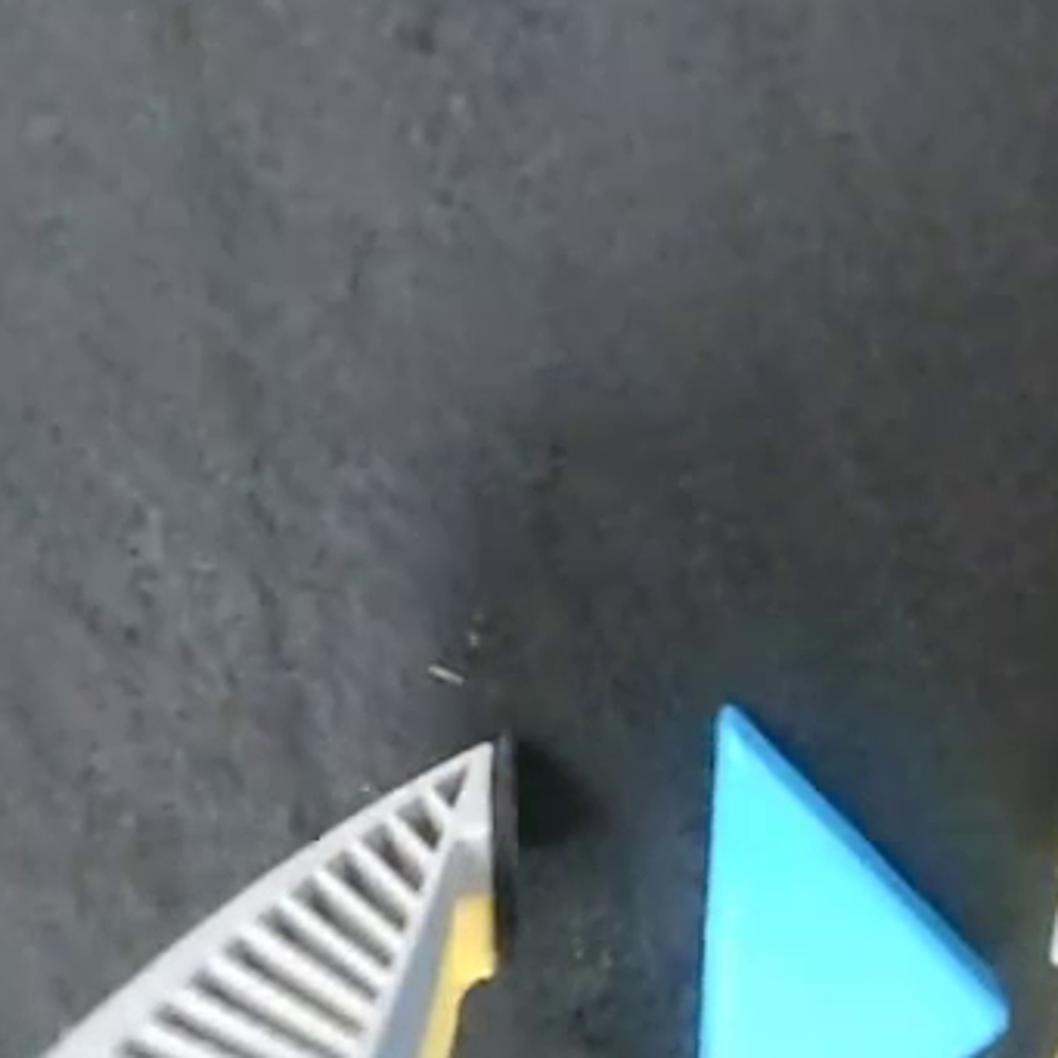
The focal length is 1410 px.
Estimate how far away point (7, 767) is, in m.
0.112
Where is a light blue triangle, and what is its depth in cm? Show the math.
Position in the image: (817, 981)
Edges: (702, 975), (1000, 990)
Span in the image = sqrt((1000 - 702)^2 + (990 - 975)^2) = 298 px
True span ≈ 2.3 cm
Distance from the camera = focal length * true span / span in the image = 1410 * 2.3 / 298 = 10.9 cm
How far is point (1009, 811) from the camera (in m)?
0.111
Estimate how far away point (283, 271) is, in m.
0.100
